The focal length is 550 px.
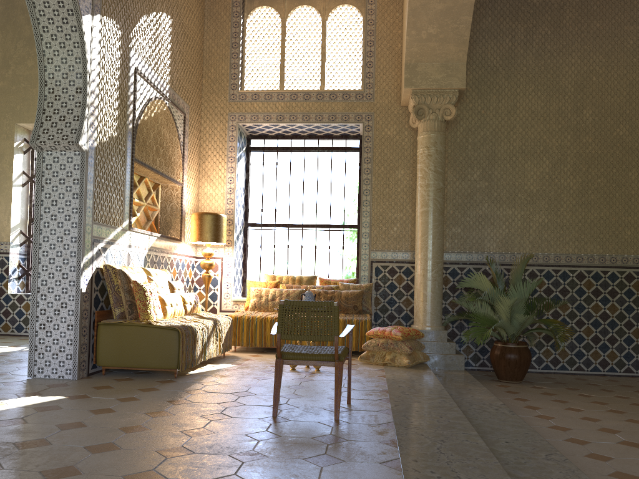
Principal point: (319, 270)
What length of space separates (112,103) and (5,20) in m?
7.28

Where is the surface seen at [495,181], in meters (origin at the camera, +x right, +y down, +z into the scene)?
(3.80, -1.92, 11.91)

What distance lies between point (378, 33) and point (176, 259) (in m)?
6.64

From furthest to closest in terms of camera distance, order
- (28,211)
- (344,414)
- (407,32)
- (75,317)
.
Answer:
1. (28,211)
2. (407,32)
3. (75,317)
4. (344,414)

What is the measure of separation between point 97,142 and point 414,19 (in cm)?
633

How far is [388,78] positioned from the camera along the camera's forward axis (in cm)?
1218

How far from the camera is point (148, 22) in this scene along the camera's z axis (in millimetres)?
9497

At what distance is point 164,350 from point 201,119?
6.65m

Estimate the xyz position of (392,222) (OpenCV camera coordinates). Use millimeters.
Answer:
(1590, -1037, 12086)

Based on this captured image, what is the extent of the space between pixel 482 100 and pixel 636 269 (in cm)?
483

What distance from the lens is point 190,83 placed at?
462 inches

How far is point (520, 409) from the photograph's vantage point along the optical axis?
8100mm

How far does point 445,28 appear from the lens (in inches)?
416

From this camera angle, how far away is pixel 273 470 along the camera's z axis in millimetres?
4045

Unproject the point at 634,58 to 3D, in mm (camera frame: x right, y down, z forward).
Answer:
(6677, -4500, 11719)

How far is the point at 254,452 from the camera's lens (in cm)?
448

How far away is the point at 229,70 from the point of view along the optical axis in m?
12.5

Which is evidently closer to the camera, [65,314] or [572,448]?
[572,448]

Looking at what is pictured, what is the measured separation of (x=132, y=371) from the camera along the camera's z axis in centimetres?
828

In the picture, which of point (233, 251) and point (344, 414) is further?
point (233, 251)

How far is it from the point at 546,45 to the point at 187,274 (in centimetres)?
916

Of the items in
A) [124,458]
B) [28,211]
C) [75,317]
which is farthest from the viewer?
[28,211]

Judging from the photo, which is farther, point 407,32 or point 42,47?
point 407,32
